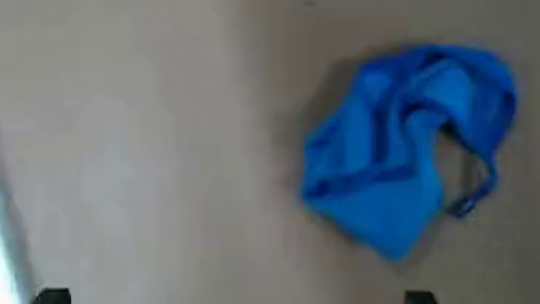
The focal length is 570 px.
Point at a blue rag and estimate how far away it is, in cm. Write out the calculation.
Position in the image: (373, 181)
Opposite edges: (348, 232), (483, 52)
Size in the image = sqrt((483 - 348)**2 + (232 - 52)**2) = 225 px
Real size ~ 15.0 cm
Distance = focal length * real size / size in the image = 570 * 15.0 / 225 = 38.0 cm
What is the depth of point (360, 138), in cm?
37.3
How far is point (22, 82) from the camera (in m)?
0.382
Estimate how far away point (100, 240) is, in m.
0.403
